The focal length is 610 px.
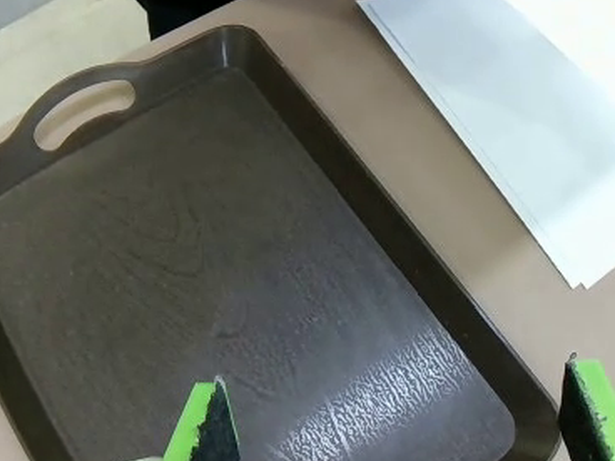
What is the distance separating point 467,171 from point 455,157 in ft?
0.045

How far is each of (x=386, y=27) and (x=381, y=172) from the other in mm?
138

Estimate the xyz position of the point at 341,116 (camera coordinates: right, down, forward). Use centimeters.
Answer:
(2.5, -8.7, 45.4)

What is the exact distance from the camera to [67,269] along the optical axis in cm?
39.7

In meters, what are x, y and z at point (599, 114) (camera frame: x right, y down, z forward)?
(0.248, -0.098, 0.468)

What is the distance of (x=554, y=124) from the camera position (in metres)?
0.462

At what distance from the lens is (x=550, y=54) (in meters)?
0.490

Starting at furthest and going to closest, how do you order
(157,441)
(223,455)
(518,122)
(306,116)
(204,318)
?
(518,122) → (306,116) → (204,318) → (157,441) → (223,455)

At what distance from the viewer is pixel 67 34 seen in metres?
1.554

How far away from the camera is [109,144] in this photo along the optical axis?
432 mm

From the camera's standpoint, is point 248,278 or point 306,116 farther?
point 306,116

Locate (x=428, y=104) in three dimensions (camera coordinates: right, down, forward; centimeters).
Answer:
(9.5, -9.9, 46.2)

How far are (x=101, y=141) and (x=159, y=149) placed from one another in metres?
0.047

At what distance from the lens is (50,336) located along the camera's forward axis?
0.381 m

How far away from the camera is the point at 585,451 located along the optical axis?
108mm

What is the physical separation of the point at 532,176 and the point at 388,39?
0.164m

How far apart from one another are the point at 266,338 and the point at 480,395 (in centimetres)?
14.5

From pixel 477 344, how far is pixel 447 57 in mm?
241

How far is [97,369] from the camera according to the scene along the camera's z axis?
0.375 meters

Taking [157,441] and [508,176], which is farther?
[508,176]

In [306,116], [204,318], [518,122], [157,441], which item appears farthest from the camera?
[518,122]

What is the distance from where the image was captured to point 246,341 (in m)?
0.387

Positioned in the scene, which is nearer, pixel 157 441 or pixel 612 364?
pixel 157 441
